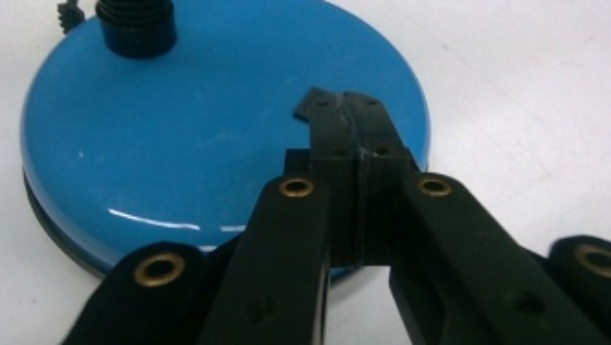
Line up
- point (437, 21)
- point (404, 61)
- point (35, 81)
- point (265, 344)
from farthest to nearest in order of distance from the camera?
point (437, 21)
point (404, 61)
point (35, 81)
point (265, 344)

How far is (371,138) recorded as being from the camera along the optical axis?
8.9 cm

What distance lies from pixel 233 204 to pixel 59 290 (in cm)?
5.6

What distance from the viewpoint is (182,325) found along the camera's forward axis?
53 millimetres

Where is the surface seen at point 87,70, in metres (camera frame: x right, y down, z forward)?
(-0.073, -0.034, 0.134)

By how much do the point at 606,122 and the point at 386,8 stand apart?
12.3cm

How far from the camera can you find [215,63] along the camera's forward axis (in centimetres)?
14.2

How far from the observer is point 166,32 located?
140mm

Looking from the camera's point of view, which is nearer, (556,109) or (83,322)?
(83,322)

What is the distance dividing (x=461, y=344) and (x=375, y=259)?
0.036 metres

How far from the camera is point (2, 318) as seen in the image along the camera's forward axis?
0.111 m

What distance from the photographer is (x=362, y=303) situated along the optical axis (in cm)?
12.1

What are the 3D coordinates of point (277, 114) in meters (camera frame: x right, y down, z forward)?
(-0.009, -0.019, 0.129)

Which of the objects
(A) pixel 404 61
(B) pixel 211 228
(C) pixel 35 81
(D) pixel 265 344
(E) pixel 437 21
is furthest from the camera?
(E) pixel 437 21

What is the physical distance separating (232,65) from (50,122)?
5.9 centimetres

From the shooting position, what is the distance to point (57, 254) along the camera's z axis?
12.3 centimetres

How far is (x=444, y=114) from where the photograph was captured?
0.563 feet

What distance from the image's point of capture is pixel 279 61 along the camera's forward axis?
145mm

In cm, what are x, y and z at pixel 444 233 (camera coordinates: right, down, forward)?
(2.2, 1.0, 6.3)

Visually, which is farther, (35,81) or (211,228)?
(35,81)

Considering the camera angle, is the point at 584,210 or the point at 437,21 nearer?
the point at 584,210

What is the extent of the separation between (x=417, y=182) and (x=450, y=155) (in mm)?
90
